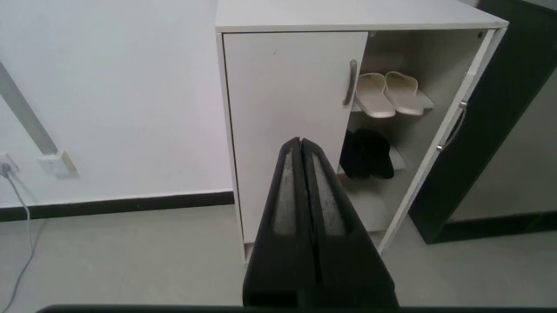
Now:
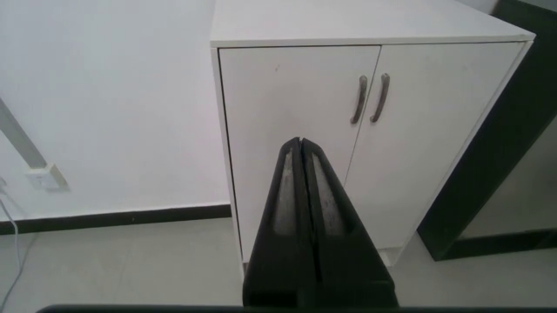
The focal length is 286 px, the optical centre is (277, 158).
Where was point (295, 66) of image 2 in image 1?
[291, 50]
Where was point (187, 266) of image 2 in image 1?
[190, 249]
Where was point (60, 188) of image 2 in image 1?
[70, 174]
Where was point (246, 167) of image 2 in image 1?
[247, 146]
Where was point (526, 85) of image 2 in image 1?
[506, 72]
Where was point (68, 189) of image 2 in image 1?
[77, 176]
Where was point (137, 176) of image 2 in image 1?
[143, 163]
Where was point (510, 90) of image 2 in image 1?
[492, 78]
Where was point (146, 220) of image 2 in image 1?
[151, 207]
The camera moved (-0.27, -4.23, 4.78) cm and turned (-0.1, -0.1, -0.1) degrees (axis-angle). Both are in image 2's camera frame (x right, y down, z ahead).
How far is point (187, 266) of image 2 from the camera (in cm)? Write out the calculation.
Same point in image 1: (190, 249)
Lens distortion: small
Corrected for the turn = (190, 249) rotated by (0.1, 0.1, 0.1) degrees = (190, 248)
Disparity in y = 248 - 266 = -18 px
Pixels from centre = 248 - 158 = 90 px
Depth = (focal length * move down - pixels from centre * move ahead) / disparity = (286 * (-4.23) - 90 * 4.78) / (-18) = (-1209.78 - 430.2) / (-18) = -1639.98 / (-18) = 91.1 cm
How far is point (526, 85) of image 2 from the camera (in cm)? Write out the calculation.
Same point in image 1: (506, 72)
Lens distortion: small
Corrected for the turn = (506, 72) rotated by (0.1, 0.1, 0.1) degrees = (507, 72)
Disparity in x = 507 - 526 = -19 px
Pixels from centre = 507 - 277 = 230 px
Depth = (focal length * move right - pixels from centre * move ahead) / disparity = (286 * (-0.27) - 230 * 4.78) / (-19) = (-77.22 - 1099.4) / (-19) = -1176.62 / (-19) = 61.9 cm
